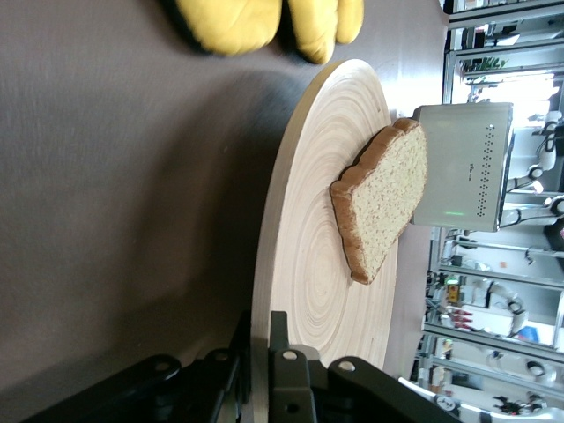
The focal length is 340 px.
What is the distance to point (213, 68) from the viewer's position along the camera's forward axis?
0.171m

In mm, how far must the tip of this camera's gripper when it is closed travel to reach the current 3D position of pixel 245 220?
74

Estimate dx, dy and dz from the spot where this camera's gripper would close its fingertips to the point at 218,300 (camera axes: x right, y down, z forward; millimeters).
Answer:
(-27, -14, 26)

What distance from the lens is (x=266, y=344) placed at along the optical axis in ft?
0.424

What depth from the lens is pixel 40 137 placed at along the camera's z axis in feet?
0.346

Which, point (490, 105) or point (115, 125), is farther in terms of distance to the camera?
point (490, 105)

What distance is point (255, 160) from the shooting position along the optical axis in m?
0.212

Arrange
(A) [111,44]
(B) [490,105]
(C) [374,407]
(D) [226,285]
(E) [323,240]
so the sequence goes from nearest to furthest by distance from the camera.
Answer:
1. (C) [374,407]
2. (A) [111,44]
3. (D) [226,285]
4. (E) [323,240]
5. (B) [490,105]

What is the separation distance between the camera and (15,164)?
0.100 metres

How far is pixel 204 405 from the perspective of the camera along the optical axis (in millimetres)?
86

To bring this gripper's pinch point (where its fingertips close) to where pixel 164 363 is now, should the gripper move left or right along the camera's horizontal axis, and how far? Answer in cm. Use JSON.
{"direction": "left", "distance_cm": 2.9}

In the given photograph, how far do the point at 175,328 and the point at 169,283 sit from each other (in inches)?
0.94

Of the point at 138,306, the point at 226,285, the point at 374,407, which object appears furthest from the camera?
the point at 226,285

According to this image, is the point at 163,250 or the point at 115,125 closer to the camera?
the point at 115,125

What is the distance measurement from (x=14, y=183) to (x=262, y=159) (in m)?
0.137

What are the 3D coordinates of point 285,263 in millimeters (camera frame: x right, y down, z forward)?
(0, 27, 190)

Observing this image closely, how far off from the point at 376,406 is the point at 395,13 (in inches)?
22.18

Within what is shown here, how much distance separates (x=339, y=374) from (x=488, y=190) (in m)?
0.631

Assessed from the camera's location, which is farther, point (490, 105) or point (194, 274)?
point (490, 105)

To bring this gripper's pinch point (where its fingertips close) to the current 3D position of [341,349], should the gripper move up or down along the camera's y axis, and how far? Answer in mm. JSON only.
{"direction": "down", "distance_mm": 49}

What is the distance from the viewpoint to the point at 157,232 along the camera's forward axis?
5.89 inches

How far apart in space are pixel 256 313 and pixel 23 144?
0.093m

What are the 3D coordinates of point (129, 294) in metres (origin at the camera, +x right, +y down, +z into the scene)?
(-0.064, 0.033, 0.140)

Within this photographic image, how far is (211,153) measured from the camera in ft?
0.575

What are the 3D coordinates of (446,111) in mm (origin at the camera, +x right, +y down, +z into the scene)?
(303, -195, 638)

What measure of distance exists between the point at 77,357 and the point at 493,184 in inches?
26.63

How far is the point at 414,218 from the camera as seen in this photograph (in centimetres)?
71.5
